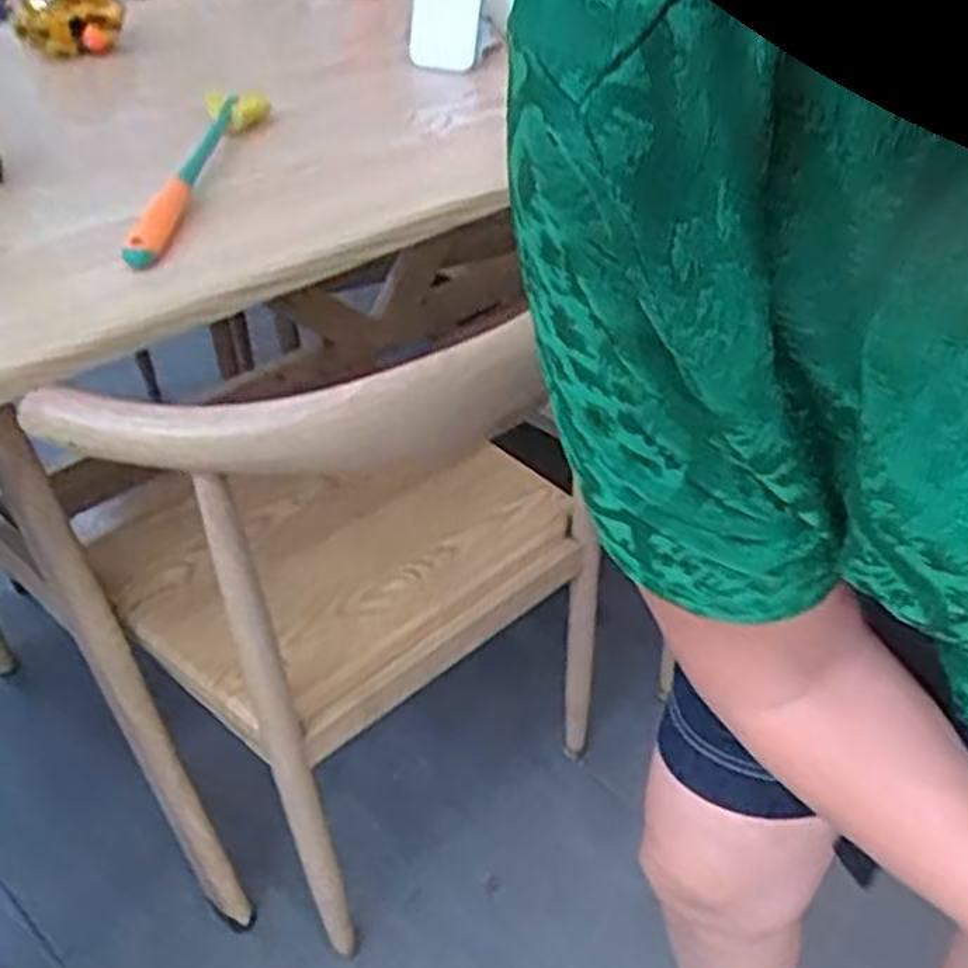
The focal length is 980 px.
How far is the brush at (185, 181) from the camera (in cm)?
79.4
